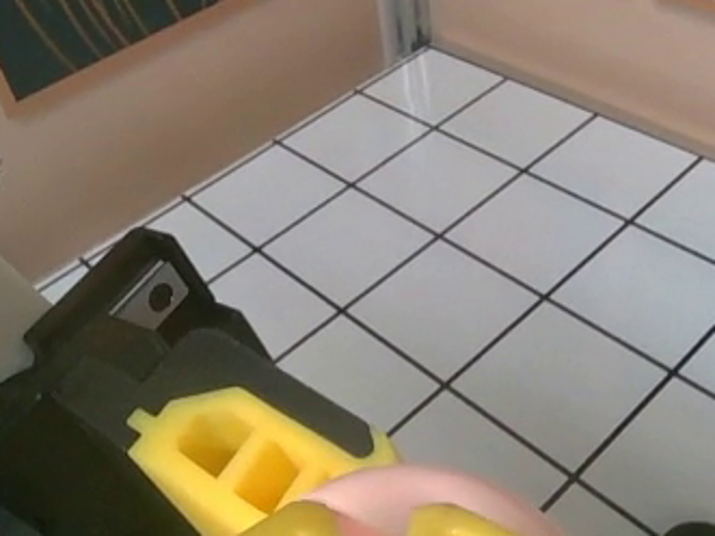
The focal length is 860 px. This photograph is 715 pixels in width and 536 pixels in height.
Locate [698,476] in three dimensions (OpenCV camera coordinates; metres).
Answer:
(0.191, 0.116, 0.477)

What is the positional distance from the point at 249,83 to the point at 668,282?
1.399 feet

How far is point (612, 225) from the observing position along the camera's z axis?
2.070 ft

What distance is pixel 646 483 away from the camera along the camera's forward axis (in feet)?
1.572

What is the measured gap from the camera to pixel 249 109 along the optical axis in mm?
816

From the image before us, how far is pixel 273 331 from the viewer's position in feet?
1.973

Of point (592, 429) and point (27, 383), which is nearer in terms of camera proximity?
point (27, 383)

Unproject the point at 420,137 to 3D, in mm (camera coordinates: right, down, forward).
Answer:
(55, -115, 745)

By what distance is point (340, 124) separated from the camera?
776 mm

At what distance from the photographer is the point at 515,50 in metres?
0.819

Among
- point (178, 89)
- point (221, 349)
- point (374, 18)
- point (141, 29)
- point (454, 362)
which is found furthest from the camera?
point (374, 18)

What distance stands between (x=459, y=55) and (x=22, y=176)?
1.412 feet

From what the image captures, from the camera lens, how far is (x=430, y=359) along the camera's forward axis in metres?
0.564

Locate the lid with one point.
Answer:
[428, 498]

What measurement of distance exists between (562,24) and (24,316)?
2.226 ft

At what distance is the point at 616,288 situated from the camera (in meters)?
0.586

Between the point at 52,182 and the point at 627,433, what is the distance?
0.491 metres

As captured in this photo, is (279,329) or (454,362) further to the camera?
(279,329)
